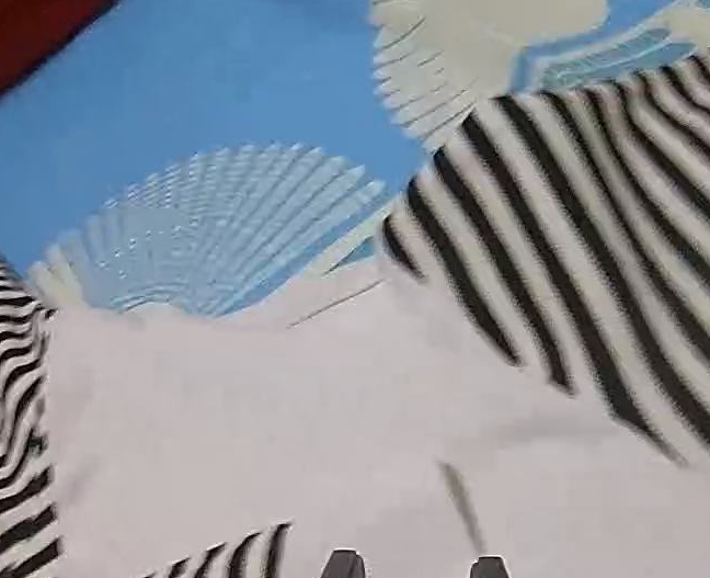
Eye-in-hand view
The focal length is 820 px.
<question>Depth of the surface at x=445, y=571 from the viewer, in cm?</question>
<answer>~21.9 cm</answer>
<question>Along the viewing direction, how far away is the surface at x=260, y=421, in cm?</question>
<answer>~28.5 cm</answer>
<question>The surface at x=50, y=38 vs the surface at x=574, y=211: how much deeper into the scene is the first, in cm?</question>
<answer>~39.4 cm</answer>
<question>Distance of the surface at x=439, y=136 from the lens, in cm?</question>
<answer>~34.7 cm</answer>
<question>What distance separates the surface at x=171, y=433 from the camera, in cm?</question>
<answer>~30.0 cm</answer>
